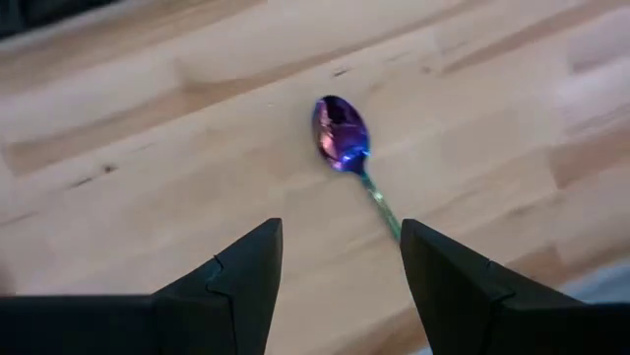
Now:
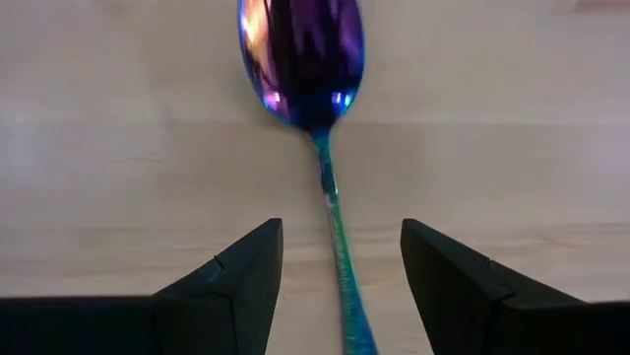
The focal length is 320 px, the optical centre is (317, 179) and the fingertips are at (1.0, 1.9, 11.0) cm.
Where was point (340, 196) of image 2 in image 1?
[382, 197]
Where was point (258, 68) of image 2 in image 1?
[325, 153]
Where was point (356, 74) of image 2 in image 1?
[366, 134]
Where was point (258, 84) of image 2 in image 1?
[327, 160]
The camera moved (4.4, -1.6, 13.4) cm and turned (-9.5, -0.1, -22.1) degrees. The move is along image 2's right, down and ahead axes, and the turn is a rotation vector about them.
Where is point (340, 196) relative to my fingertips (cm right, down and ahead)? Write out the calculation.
In image 1: (382, 197)
Lens distortion: small
Corrected for the turn = (382, 197) rotated by (9.5, 0.1, 22.1) degrees = (381, 168)
Shift in x = 381 - 340 = 41 px
Pixels from centre = 381 - 317 = 64 px
Depth = (focal length × move right - pixels from centre × move ahead) / shift = (320 × 4.4 - 64 × 13.4) / 41 = (1408 - 857.6) / 41 = 550.4 / 41 = 13.4 cm
Right of the camera = (x - centre x) × depth / focal length = (340 - 317) × 13.4 / 320 = 1.0 cm
Down from the camera = (y - centre y) × depth / focal length = (196 - 179) × 13.4 / 320 = 0.7 cm
Offset = (right, down, depth) - fingertips = (1.0, 0.7, 13.4) - (1.0, 1.9, 11.0) = (0.0, -1.2, 2.4) cm
Between the fingers? no
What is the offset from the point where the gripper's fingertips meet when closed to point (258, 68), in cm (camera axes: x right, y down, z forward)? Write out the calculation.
In image 1: (325, 153)
Lens distortion: small
Corrected for the turn = (325, 153) rotated by (9.5, 0.1, 22.1) degrees = (346, 105)
Shift in x = 346 - 258 = 88 px
Pixels from centre = 346 - 317 = 29 px
Depth = (focal length × move right - pixels from centre × move ahead) / shift = (320 × 4.4 - 29 × 13.4) / 88 = (1408 - 388.6) / 88 = 1019.4 / 88 = 11.6 cm
Right of the camera = (x - centre x) × depth / focal length = (258 - 317) × 11.6 / 320 = -2.1 cm
Down from the camera = (y - centre y) × depth / focal length = (68 - 179) × 11.6 / 320 = -4.0 cm
Offset = (right, down, depth) - fingertips = (-2.1, -4.0, 11.6) - (1.0, 1.9, 11.0) = (-3.1, -5.9, 0.6) cm
Between the fingers? no
